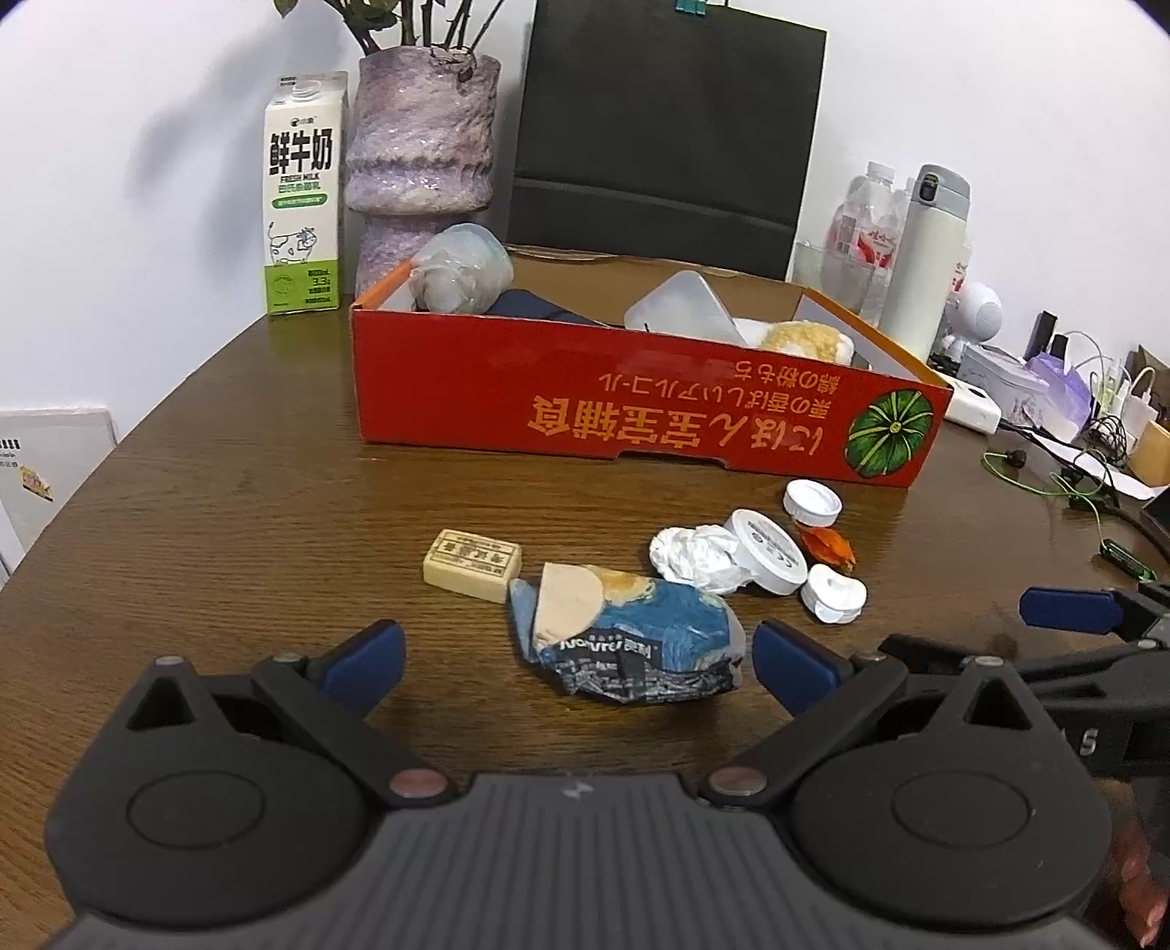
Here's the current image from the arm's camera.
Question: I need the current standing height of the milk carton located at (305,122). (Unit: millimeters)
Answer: 221mm

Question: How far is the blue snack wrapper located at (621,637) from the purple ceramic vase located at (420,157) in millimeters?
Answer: 392mm

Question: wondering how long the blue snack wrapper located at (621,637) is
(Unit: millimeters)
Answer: 75mm

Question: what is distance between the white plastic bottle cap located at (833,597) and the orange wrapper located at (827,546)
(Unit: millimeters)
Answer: 30mm

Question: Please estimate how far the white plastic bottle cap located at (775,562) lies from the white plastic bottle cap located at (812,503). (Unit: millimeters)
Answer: 71mm

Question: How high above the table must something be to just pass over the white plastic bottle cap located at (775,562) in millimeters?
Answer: 24mm

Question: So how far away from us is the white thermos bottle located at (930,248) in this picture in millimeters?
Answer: 414mm

